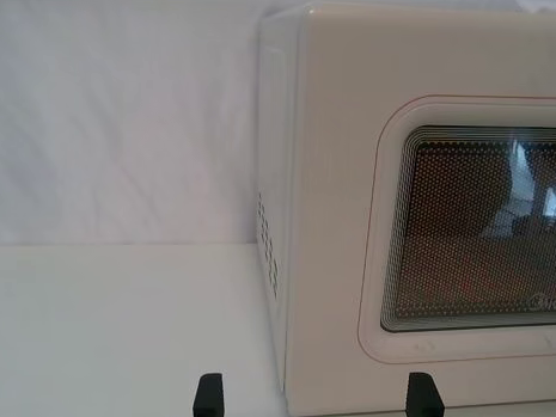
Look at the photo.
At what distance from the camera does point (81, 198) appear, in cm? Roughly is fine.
54

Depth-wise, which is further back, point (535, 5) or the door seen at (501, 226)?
point (535, 5)

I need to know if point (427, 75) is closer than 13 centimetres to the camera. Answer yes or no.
No.

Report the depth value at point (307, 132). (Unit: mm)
224

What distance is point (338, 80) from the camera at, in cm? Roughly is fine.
22

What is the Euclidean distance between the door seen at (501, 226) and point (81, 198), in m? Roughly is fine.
0.44

